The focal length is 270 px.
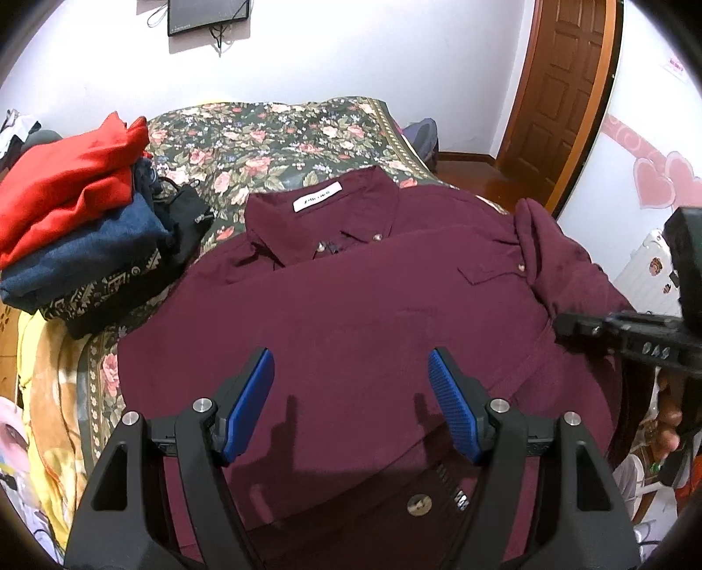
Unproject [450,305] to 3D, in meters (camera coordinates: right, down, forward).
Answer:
(0.077, 0.016, 0.203)

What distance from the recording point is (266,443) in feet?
0.45

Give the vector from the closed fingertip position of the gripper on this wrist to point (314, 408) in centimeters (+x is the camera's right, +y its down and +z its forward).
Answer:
(-2.3, 4.4, 2.7)

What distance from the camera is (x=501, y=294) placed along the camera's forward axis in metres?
0.20

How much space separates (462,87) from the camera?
1.40 meters

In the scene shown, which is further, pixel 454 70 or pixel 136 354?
pixel 454 70

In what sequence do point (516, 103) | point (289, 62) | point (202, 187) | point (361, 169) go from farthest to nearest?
point (516, 103)
point (289, 62)
point (202, 187)
point (361, 169)

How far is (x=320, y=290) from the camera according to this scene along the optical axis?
236 mm

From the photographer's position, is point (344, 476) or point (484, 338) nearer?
point (344, 476)

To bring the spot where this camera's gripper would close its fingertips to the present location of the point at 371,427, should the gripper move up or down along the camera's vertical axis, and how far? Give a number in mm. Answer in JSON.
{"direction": "down", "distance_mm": 50}

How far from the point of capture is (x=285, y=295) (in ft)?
0.77

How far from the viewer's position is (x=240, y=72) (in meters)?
0.96

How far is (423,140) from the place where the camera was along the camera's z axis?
4.394 feet

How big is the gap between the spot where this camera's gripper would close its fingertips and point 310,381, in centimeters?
6.0

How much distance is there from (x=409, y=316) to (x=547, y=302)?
0.13m

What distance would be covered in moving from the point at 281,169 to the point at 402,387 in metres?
0.33

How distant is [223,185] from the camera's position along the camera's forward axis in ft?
1.23

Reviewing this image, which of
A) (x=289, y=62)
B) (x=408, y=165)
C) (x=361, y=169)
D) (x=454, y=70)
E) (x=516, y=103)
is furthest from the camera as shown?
(x=516, y=103)

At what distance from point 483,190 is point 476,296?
173.8 centimetres

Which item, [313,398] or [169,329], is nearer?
[313,398]

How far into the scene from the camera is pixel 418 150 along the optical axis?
53.89 inches

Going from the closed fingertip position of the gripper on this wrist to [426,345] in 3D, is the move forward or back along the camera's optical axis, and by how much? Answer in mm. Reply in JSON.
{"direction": "forward", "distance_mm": 53}

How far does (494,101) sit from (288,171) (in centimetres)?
212.5

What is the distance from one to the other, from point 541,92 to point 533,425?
7.471 ft

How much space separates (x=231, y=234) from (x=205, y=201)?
0.451 ft

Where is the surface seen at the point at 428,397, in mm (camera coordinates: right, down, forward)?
(49, 72, 157)

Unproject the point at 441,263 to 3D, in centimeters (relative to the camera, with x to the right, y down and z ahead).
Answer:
(8.1, -1.9, 23.5)
